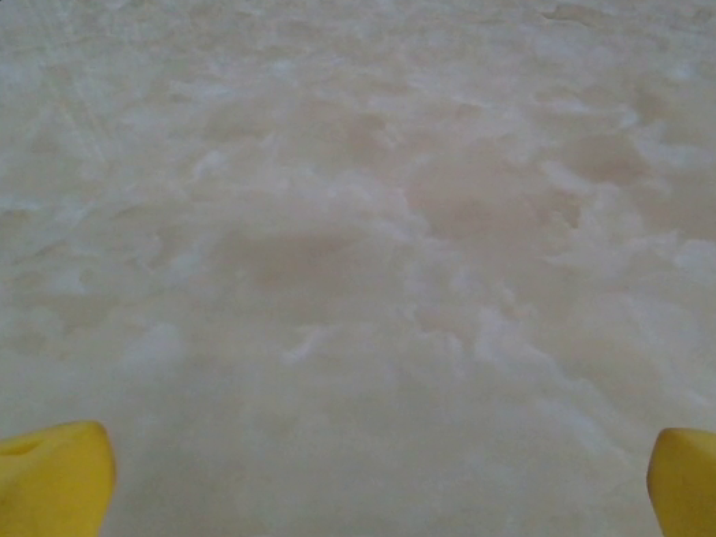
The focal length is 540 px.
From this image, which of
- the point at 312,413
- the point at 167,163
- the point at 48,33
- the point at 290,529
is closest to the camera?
the point at 290,529

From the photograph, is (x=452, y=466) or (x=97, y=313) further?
(x=97, y=313)

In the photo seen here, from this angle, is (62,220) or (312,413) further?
(62,220)

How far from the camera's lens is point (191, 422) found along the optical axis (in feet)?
0.54

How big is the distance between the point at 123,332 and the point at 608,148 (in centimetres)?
21.9

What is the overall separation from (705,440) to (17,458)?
104 millimetres

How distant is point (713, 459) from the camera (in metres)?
0.08

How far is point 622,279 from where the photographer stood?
19.6 cm

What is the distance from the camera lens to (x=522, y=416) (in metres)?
0.16

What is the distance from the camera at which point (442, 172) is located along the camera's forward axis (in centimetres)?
23.5

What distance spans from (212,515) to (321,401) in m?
0.04

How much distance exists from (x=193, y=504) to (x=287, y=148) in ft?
0.51

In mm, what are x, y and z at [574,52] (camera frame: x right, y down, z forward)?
(124, -123, 299)

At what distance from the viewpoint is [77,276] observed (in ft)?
0.66

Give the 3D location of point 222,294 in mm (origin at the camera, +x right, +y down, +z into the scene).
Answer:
(-49, 9, 194)

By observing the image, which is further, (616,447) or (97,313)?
(97,313)

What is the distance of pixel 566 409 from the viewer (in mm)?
164

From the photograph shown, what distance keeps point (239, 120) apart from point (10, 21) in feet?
0.62

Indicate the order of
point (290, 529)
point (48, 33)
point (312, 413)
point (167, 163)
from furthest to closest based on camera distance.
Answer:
point (48, 33) → point (167, 163) → point (312, 413) → point (290, 529)

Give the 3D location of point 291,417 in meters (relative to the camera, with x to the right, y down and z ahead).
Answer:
(-0.020, 0.045, 0.164)

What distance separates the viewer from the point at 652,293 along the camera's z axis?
0.19 metres

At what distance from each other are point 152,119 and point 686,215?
0.25 m

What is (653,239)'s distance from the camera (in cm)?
20.9
